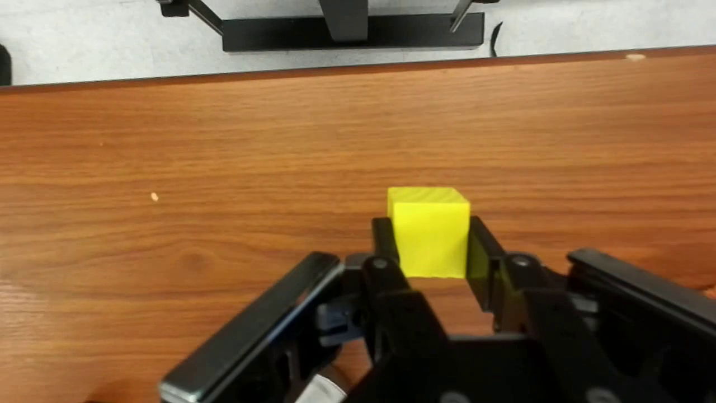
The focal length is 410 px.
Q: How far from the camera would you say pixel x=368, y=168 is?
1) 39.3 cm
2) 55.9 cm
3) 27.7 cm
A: 3
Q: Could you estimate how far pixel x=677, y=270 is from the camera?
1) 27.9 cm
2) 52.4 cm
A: 1
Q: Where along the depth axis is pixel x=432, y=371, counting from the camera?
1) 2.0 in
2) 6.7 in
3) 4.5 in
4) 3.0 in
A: 4
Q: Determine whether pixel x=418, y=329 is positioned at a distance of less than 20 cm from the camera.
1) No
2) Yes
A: 2
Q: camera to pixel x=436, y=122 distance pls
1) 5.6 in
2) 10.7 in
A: 2
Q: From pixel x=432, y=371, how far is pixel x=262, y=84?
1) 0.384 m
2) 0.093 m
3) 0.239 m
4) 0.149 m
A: 3
